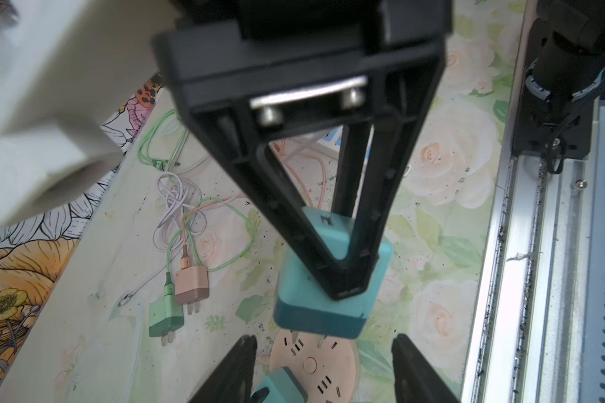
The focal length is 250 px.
To avoid the plug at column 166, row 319, the gripper should sidestep right.
In this picture, the charger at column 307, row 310 is positioned, with respect to the plug, to the right.
Along the camera's depth axis, the plug relative to the charger is farther.
